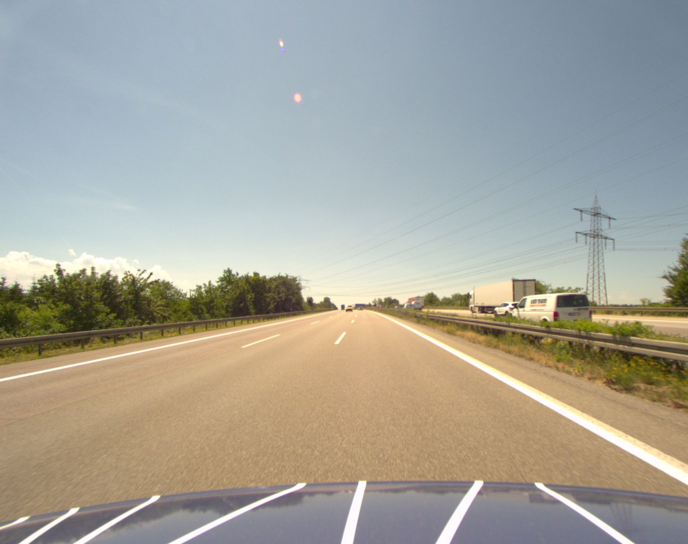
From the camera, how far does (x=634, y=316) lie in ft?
40.3

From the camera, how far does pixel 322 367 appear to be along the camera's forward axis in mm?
9092

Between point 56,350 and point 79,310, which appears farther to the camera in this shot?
point 79,310

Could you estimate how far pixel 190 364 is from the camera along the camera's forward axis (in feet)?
34.8

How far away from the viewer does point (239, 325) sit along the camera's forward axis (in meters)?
32.3

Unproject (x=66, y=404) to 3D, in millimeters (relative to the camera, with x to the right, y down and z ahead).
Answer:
(-5201, 2513, 6557)

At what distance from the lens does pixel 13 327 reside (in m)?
17.0

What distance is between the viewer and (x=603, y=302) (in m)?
12.6

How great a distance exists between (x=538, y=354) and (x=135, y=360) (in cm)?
1345

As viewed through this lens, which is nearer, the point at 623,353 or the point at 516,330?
the point at 623,353

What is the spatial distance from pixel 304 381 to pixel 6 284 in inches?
2280

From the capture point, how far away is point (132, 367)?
1065 cm

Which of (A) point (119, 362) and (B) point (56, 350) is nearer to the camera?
(A) point (119, 362)

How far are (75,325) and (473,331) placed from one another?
21246 millimetres

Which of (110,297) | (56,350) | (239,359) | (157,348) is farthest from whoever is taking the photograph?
(110,297)

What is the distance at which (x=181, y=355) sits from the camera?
12.9 m

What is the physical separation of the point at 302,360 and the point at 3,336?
15091mm

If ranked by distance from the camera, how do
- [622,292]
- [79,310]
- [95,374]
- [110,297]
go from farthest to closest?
[110,297] → [79,310] → [622,292] → [95,374]

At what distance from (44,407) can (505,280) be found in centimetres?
4100

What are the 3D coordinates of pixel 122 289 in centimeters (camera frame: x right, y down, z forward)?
(-1447, 129, 2354)

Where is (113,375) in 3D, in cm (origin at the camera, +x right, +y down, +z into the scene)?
(-616, 282, 940)

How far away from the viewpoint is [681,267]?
93.4ft

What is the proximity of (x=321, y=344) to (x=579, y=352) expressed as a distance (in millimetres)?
9516
